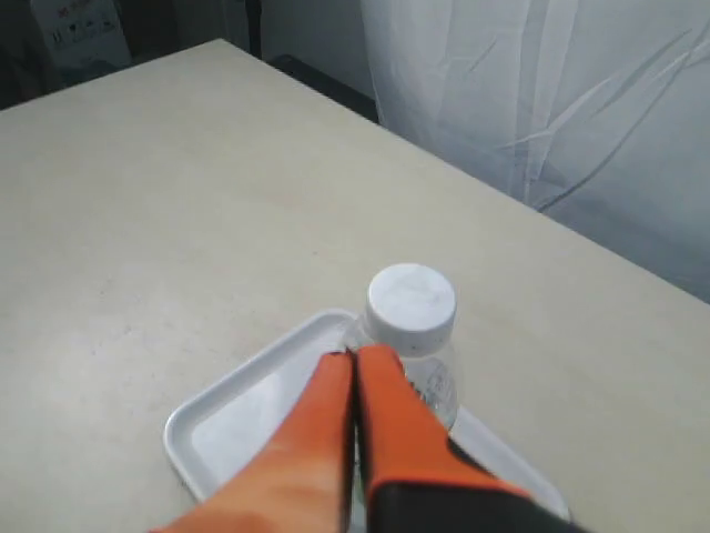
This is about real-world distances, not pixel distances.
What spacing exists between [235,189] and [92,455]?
0.324 meters

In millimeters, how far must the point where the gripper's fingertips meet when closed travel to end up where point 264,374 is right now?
358

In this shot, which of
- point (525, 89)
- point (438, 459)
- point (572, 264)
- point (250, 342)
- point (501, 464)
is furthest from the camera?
point (525, 89)

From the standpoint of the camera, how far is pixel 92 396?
441mm

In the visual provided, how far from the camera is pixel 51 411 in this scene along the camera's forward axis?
1.413ft

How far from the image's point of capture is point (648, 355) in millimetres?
501

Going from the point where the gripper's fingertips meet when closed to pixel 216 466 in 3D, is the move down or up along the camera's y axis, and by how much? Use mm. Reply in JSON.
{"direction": "down", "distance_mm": 131}

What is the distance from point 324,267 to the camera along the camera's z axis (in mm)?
556

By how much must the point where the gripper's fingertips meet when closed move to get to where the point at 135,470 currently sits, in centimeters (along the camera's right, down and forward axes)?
(-16.0, 13.1, 28.1)

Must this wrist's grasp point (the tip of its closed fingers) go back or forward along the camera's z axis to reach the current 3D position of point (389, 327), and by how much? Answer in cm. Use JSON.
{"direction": "forward", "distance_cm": 10.3}

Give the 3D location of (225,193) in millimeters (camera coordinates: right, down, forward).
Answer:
(-147, -58, 632)

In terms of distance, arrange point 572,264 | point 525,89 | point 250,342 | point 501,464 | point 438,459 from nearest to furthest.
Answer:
point 438,459 < point 501,464 < point 250,342 < point 572,264 < point 525,89

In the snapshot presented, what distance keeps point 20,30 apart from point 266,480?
175.8 centimetres

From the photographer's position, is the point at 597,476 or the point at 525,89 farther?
the point at 525,89

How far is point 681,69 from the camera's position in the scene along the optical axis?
1.723 ft

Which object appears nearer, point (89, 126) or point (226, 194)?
point (226, 194)

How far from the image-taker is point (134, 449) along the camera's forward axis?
413 mm

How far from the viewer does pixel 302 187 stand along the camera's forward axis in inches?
25.53

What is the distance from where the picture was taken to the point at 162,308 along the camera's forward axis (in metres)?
0.509

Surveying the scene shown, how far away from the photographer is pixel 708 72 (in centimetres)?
51.1

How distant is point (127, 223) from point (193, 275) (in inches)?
4.37

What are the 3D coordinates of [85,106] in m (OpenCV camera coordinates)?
(-0.365, -0.188, 0.753)

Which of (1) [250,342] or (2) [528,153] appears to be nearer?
(1) [250,342]

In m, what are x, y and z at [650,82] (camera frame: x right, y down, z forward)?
(0.297, -0.161, 0.551)

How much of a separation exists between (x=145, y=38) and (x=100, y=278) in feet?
4.398

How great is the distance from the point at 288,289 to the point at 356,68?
2.382 ft

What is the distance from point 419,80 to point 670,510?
22.36 inches
